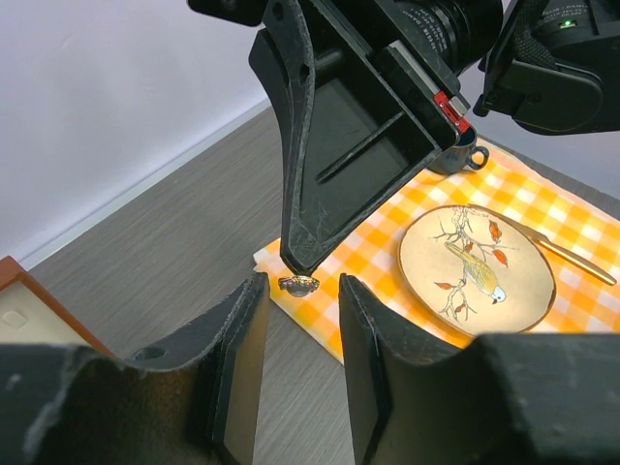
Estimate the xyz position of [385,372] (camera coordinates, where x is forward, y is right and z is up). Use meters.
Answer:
(0.061, 0.012, -0.022)

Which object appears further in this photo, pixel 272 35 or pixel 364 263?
pixel 364 263

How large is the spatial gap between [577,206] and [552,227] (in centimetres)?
7.0

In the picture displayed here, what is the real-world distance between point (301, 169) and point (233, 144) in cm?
52.8

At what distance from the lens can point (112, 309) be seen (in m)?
0.461

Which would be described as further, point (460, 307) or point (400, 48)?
point (460, 307)

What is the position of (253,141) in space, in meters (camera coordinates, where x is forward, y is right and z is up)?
(0.650, -0.098, 0.158)

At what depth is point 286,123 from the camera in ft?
0.568

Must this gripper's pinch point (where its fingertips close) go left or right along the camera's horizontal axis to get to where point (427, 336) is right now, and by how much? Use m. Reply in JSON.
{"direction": "right", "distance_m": 0.029}

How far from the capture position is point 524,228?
552 millimetres

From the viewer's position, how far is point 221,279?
492mm

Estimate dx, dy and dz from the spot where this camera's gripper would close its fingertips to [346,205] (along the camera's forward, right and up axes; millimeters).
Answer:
(4, 18, 30)

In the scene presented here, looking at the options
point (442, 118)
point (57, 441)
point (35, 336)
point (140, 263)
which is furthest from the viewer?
point (140, 263)

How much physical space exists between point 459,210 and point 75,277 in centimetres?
53.2

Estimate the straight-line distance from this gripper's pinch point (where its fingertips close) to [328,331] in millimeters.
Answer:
317

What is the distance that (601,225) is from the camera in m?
0.569

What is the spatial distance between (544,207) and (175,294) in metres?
0.556

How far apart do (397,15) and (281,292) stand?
36.4 cm

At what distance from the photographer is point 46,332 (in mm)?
282

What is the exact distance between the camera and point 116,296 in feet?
1.546

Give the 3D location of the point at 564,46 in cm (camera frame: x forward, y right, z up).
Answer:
(18.9, 12.7, 9.5)

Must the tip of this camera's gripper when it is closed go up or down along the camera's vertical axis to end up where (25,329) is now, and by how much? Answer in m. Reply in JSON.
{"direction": "down", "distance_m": 0.050}

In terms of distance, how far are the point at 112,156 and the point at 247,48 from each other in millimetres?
283

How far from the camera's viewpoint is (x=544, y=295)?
1.545 feet

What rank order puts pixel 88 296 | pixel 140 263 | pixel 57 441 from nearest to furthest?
1. pixel 57 441
2. pixel 88 296
3. pixel 140 263

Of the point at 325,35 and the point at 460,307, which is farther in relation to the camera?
the point at 460,307

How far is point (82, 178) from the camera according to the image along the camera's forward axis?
51.7 cm
